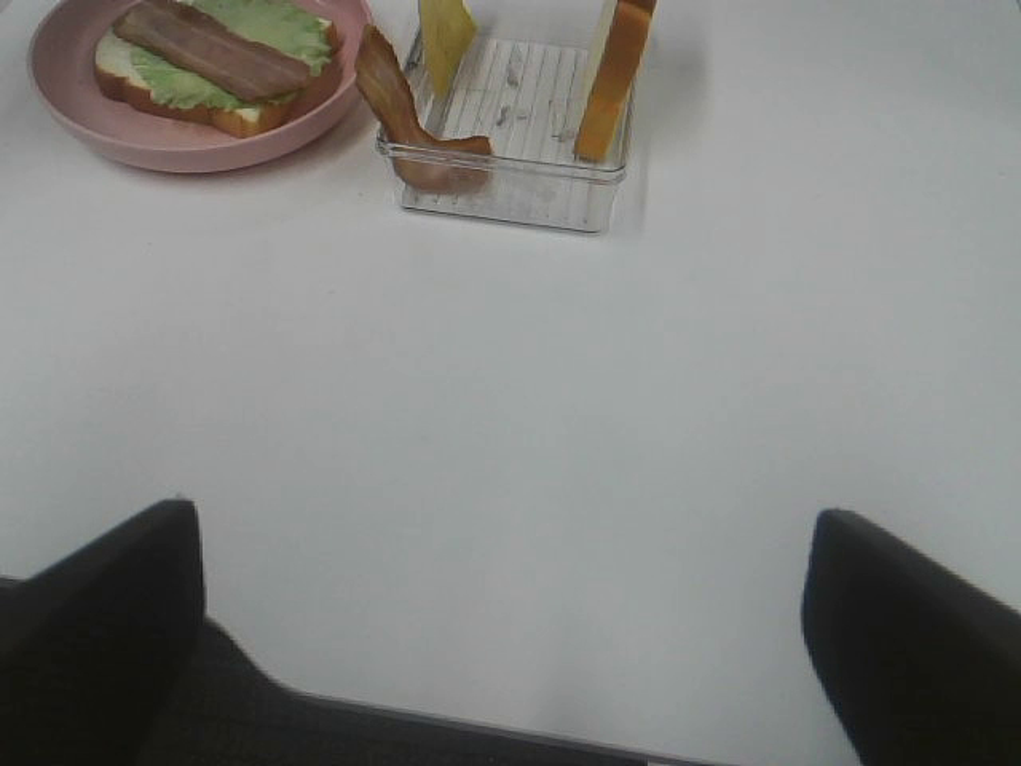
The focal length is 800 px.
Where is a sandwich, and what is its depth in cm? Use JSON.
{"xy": [240, 67], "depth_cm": 47.5}
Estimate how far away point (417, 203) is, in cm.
44.8
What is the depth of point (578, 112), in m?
0.51
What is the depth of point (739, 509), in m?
0.35
